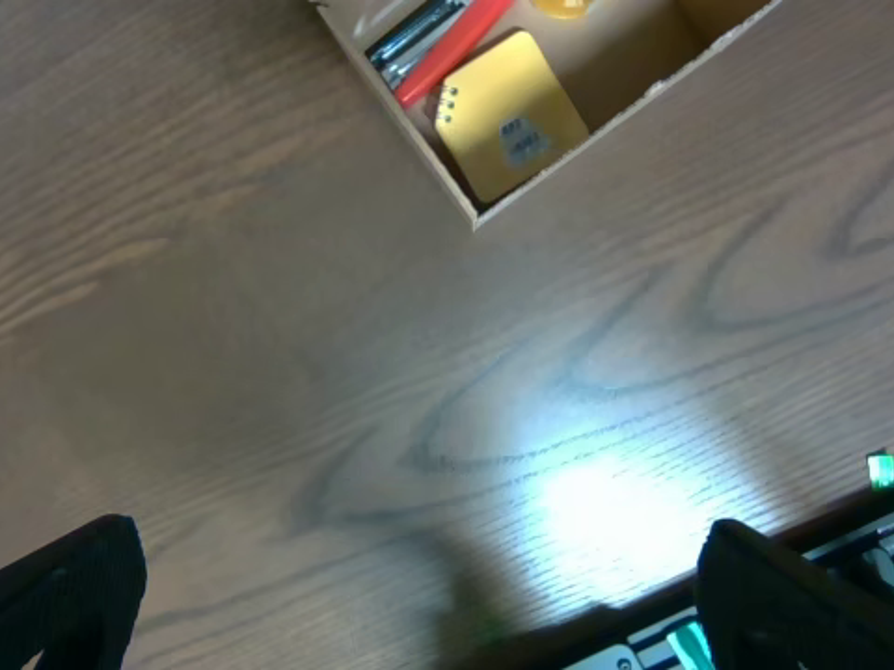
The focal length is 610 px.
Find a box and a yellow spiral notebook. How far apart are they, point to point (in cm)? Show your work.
Box: at (623, 53), depth ≈ 37.9 cm
Yellow spiral notebook: at (511, 127), depth ≈ 38.3 cm
Gap across the image ≈ 8.4 cm
Depth gap = 38.3 − 37.9 = 0.4 cm
Distance = √(gap across the image² + depth gap²) = √(8.4² + 0.4²) = 8.4 cm
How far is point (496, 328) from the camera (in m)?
0.407
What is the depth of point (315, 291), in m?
0.414
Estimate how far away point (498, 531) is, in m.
0.424
